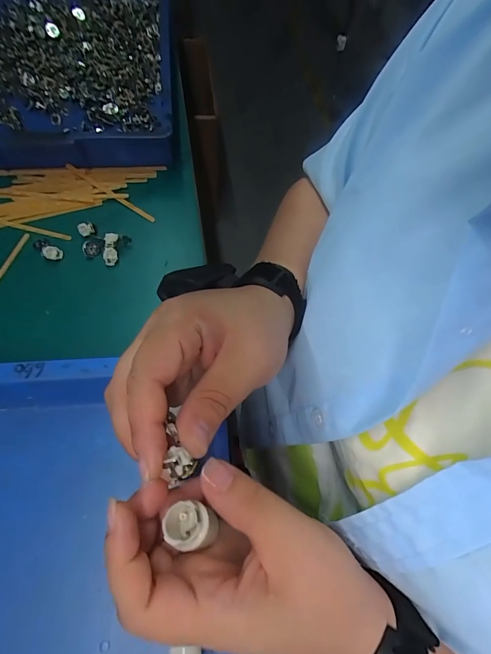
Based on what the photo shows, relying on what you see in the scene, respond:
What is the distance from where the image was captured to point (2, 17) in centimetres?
48.6

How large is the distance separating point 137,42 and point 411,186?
19.80 inches

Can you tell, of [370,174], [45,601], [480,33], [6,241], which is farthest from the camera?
[6,241]

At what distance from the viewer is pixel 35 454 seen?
28.4cm

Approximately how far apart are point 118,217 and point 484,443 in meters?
0.372

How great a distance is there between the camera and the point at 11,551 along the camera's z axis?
0.836 feet

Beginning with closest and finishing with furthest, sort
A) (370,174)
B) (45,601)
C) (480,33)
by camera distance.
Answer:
1. (480,33)
2. (370,174)
3. (45,601)

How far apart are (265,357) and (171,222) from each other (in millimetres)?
263

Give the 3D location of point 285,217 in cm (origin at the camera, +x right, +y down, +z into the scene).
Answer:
(3.7, -10.2, 33.0)

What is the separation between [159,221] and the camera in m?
0.387

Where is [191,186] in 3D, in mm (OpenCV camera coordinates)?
(-64, -165, 419)

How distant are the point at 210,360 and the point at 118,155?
32.3cm

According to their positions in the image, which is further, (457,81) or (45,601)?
(45,601)

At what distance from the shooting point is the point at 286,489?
281mm

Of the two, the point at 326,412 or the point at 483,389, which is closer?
the point at 483,389

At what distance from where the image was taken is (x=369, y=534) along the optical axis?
17.3 cm

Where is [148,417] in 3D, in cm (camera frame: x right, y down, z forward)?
(-4.1, 3.8, 15.0)

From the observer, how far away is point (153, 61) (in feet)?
1.570

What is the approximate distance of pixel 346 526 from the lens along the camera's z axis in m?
0.185

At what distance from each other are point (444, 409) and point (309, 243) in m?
0.159

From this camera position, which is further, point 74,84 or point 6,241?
point 74,84

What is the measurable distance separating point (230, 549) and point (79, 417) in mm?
178

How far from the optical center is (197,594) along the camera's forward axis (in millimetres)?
143
